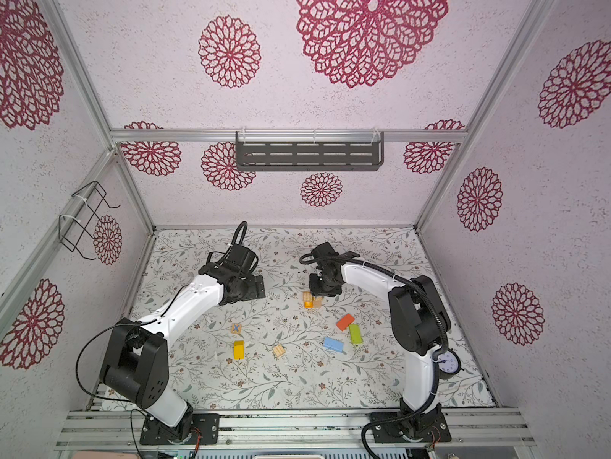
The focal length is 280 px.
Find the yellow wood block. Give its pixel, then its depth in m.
(238, 347), 0.884 m
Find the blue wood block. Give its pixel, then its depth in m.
(329, 343), 0.902 m
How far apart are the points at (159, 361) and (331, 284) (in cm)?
52.3
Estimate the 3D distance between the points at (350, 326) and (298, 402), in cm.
29.6
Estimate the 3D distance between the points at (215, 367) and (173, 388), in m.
0.128
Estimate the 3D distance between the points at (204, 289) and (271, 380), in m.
0.424
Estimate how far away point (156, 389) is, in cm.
47.1
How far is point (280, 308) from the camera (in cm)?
98.8
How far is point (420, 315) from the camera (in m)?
0.538
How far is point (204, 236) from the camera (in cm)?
120.8
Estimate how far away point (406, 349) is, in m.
0.566
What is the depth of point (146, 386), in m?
0.439
